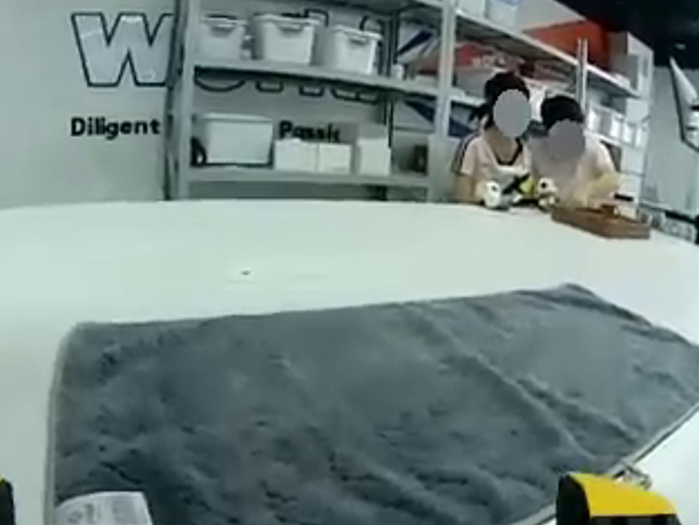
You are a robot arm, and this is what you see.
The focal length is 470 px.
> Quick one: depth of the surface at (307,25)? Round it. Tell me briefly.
The range from the camera to the surface at (307,25) is 2.17m.
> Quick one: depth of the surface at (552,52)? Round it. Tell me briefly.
The range from the camera to the surface at (552,52) is 3.18m.
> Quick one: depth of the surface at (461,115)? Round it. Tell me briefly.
The range from the camera to the surface at (461,115) is 3.40m.
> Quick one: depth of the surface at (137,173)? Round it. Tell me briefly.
The range from the camera to the surface at (137,173) is 2.55m.
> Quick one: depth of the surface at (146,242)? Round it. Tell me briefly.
The range from the camera to the surface at (146,242) is 0.72m.
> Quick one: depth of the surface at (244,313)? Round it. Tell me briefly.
The range from the camera to the surface at (244,313) is 0.48m.
